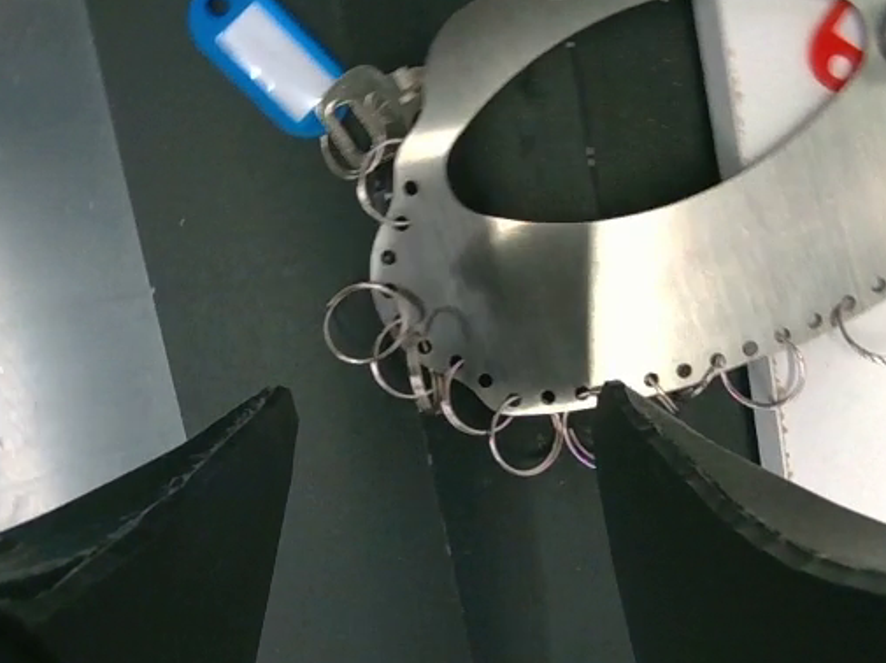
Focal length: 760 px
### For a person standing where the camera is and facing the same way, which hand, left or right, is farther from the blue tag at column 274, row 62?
right

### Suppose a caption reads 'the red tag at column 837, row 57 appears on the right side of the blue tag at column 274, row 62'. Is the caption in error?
no

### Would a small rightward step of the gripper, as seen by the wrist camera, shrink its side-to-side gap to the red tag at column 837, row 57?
yes

